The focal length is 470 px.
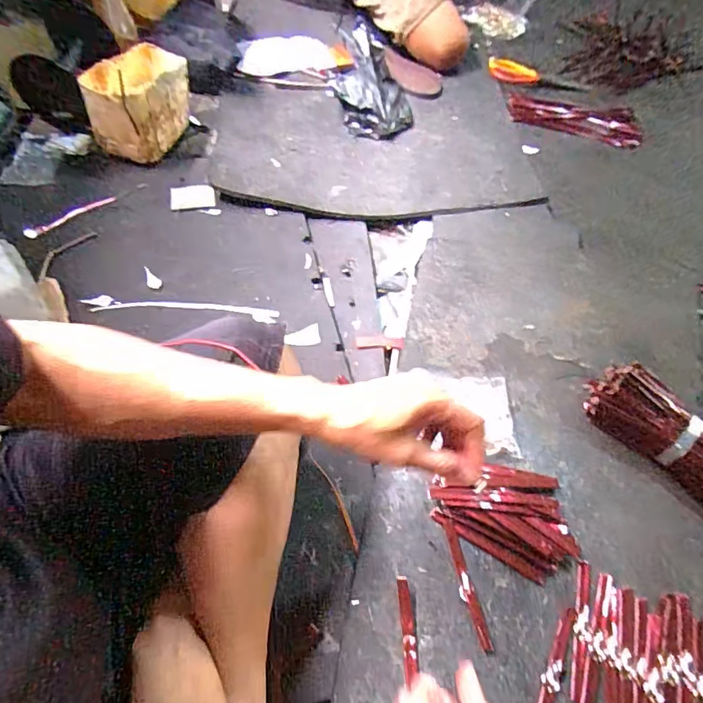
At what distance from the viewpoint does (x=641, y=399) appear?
1.966 ft

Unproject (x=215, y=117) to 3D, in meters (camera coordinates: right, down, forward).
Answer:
(-0.263, -0.452, 0.974)

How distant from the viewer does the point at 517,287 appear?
0.749m

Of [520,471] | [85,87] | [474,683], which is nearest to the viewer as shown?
[474,683]

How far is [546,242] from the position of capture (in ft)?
2.637

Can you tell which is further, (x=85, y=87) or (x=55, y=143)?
(x=55, y=143)

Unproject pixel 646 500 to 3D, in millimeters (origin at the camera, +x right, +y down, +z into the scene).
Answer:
(365, 186, 558)

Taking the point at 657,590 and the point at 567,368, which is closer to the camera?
the point at 657,590

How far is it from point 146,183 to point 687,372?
35.85 inches

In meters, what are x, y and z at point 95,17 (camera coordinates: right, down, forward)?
(-0.504, -0.655, 1.013)

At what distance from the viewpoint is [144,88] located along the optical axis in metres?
0.822

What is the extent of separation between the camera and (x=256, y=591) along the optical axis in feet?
1.512

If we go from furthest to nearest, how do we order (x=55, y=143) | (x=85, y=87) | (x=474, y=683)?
1. (x=55, y=143)
2. (x=85, y=87)
3. (x=474, y=683)

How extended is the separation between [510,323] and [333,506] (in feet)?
1.236

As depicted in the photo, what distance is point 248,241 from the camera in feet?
2.626

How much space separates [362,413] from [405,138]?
0.807m

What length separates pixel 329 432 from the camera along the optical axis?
0.354 meters

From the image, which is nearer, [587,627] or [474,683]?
[474,683]

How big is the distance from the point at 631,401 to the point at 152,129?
0.831m

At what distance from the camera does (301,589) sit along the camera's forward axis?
0.523m

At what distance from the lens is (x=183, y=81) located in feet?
2.824

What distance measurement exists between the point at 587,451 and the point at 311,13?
1188mm

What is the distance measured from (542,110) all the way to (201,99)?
710 mm
